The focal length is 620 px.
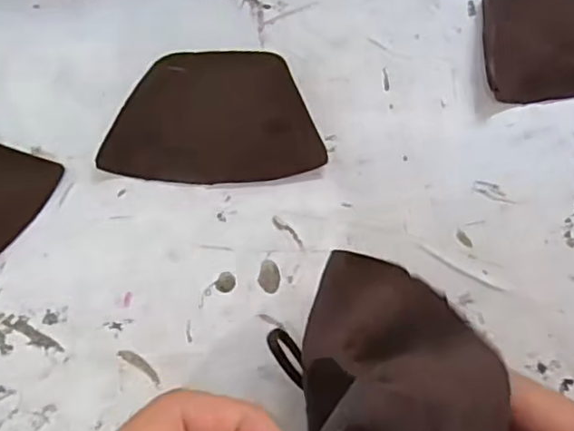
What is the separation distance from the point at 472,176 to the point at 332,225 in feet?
0.241

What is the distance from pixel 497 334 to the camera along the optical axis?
0.277 meters

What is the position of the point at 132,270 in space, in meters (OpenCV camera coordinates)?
(-0.073, 0.026, 0.302)

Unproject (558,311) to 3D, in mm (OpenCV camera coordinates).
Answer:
(123, 43, 276)

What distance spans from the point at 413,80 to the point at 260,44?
0.279 ft

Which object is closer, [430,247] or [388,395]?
[388,395]

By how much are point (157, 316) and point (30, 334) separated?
0.197 ft

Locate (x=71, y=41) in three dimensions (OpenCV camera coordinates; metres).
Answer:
(-0.119, -0.097, 0.345)

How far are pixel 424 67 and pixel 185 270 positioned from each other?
161mm

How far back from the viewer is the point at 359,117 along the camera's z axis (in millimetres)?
315

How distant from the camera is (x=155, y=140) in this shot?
1.038 feet

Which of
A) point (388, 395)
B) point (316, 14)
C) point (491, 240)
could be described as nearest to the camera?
point (388, 395)

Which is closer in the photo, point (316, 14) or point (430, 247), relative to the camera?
point (430, 247)

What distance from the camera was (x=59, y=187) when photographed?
12.52 inches

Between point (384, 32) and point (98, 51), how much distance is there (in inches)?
6.17

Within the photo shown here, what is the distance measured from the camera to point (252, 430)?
6.72 inches

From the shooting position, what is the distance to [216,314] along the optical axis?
0.961 ft

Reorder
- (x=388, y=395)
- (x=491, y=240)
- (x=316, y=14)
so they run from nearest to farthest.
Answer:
1. (x=388, y=395)
2. (x=491, y=240)
3. (x=316, y=14)

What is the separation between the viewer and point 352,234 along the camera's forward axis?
0.975 ft

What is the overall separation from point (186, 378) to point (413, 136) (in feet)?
0.521

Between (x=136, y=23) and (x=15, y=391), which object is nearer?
(x=15, y=391)

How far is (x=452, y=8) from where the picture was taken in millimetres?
327

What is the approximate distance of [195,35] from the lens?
0.339 metres
